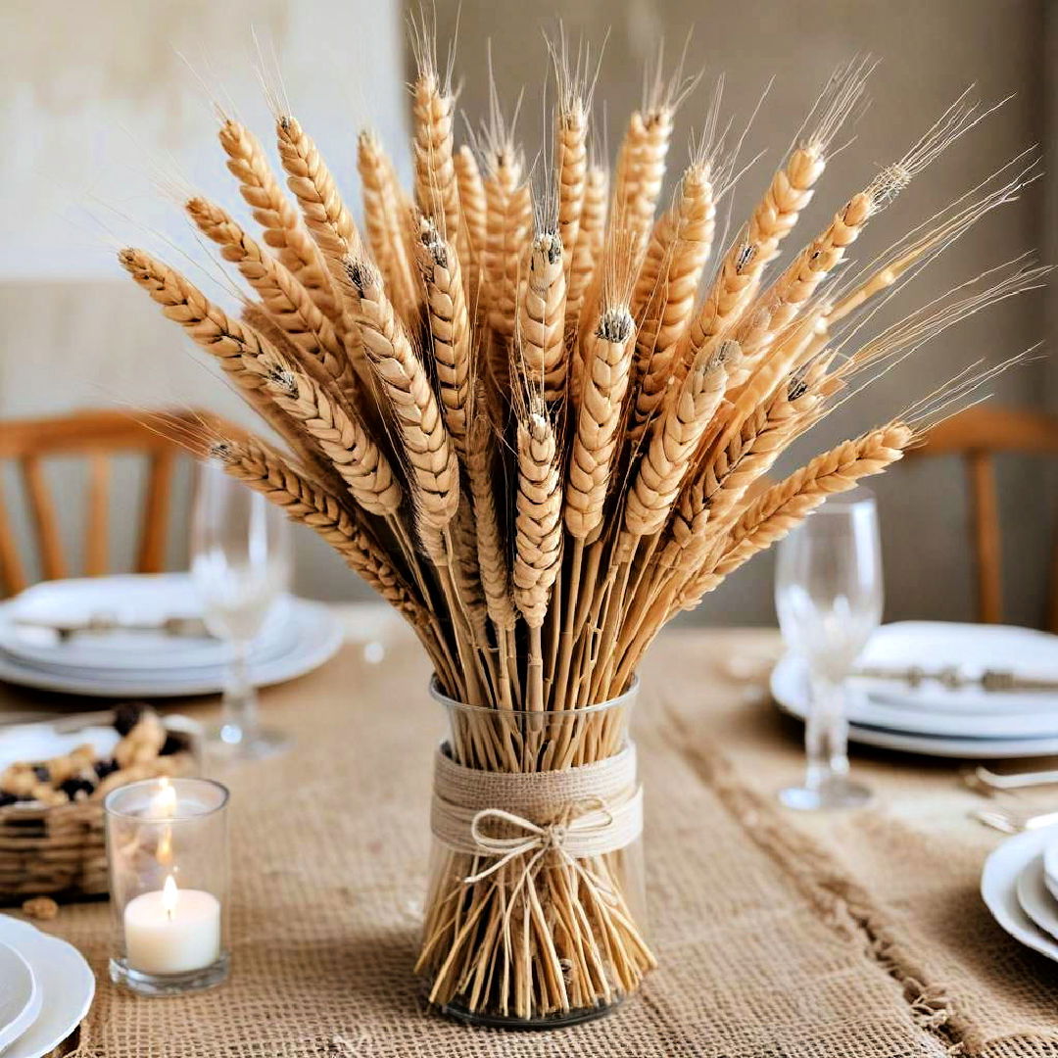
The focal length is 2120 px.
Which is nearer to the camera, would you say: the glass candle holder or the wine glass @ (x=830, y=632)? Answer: the glass candle holder
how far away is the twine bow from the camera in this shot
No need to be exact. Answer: about 105 cm
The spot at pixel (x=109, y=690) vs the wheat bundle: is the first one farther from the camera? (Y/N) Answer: Y
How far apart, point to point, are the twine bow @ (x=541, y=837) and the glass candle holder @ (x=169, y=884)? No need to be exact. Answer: about 20 cm
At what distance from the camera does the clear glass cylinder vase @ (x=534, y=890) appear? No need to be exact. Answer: about 105 cm
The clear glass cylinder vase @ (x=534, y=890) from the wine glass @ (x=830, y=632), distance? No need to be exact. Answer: about 41 cm
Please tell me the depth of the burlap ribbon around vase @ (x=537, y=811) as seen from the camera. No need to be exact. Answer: about 105 cm
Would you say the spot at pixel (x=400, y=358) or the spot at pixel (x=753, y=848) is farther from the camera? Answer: the spot at pixel (x=753, y=848)
